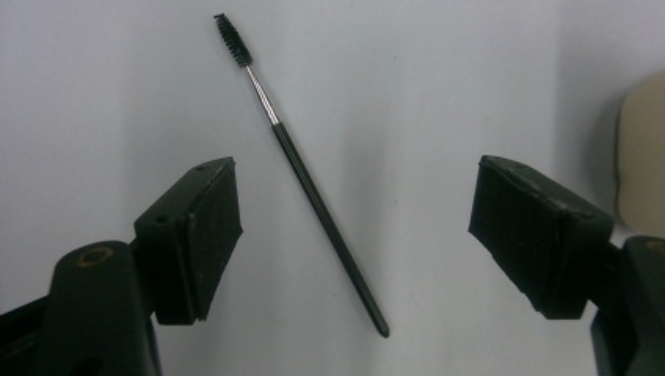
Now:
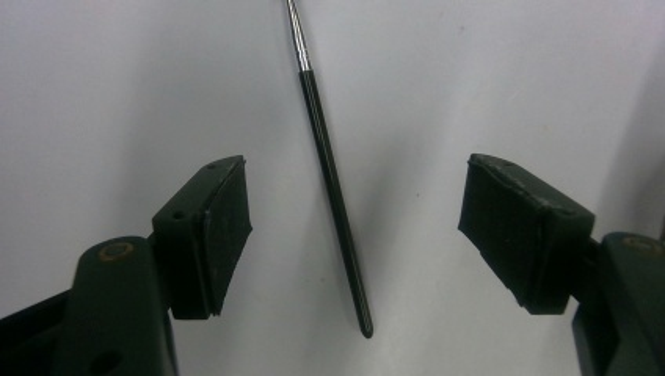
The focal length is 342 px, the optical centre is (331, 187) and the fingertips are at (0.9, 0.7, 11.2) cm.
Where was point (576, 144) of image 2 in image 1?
[518, 129]
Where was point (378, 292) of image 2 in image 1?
[385, 294]
